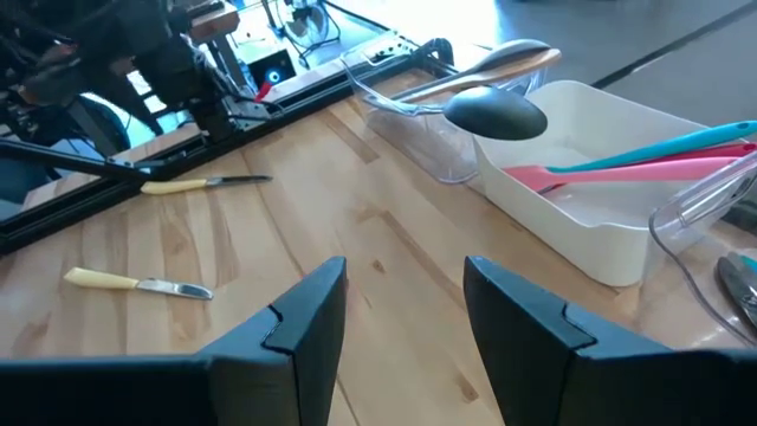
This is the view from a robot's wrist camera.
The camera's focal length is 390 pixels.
[INFO] the pink utensil at <614, 173> forward offset from the fingertips along the approach axis: 9.0 inches
[INFO] depth reading for the teal utensil at <662, 152>: 12.5 inches
[INFO] sideways offset of the pink utensil at <614, 173> from fingertips: Right 7.7 inches
